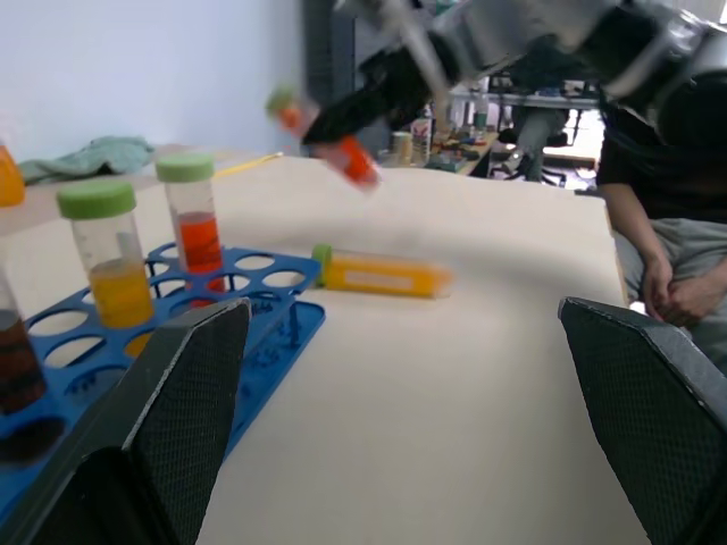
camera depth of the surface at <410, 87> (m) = 0.36
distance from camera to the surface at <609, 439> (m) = 0.08
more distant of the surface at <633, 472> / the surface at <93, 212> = surface at <93, 212>
